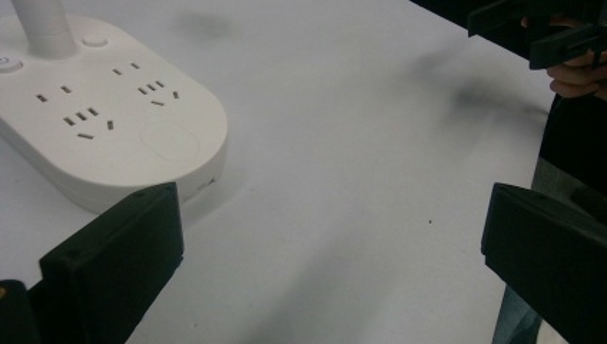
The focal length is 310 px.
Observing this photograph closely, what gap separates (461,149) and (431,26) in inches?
10.93

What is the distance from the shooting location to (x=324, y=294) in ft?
0.558

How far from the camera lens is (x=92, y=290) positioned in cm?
5.6

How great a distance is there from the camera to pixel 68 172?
0.145 metres

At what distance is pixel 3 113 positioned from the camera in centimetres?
15.7

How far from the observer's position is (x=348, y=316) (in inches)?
6.53

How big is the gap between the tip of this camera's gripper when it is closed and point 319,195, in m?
0.101

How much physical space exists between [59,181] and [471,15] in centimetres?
36.5

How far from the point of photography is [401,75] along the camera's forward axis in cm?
35.4

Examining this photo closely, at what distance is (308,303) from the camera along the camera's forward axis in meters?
0.165

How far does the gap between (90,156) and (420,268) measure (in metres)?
0.197

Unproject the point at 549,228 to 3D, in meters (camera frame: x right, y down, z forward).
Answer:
(0.055, 0.013, 0.069)

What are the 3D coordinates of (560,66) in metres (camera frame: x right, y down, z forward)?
(0.246, -0.101, 0.295)

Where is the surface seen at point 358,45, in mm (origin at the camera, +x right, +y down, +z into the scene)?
(66, -154, 375)

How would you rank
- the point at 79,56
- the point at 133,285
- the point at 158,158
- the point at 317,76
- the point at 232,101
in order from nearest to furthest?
the point at 133,285, the point at 158,158, the point at 79,56, the point at 232,101, the point at 317,76

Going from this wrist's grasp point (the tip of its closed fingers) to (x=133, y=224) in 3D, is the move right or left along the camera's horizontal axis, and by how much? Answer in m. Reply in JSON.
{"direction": "left", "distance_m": 0.047}

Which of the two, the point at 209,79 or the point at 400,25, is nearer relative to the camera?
the point at 209,79

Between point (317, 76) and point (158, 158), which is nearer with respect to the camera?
point (158, 158)

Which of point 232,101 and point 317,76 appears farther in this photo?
point 317,76

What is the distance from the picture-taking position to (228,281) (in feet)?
0.532

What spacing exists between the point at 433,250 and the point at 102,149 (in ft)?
0.676

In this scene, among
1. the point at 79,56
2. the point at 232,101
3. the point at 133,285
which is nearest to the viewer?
the point at 133,285

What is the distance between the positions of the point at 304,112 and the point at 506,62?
369 millimetres

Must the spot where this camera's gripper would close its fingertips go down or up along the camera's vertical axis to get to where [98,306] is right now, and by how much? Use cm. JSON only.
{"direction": "down", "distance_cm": 1.7}

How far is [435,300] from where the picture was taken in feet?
0.605

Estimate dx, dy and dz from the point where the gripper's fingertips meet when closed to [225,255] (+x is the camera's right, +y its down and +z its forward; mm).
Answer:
(-53, 38, 57)

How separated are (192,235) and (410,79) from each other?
0.293m
